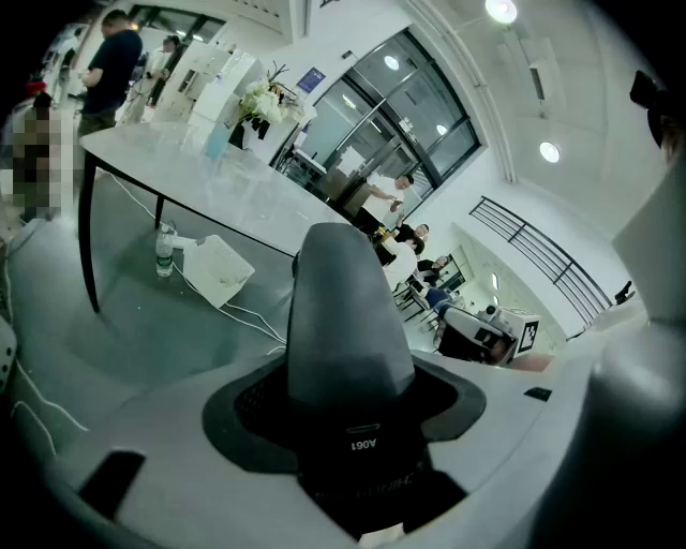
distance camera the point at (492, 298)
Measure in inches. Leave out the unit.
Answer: 160.0
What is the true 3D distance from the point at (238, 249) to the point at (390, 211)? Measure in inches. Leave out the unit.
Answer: 96.0
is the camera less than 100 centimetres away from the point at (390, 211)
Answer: No
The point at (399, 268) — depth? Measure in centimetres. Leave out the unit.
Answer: 183.6
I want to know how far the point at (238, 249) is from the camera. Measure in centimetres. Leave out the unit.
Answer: 27.5
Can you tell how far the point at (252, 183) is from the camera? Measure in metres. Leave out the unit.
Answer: 0.451
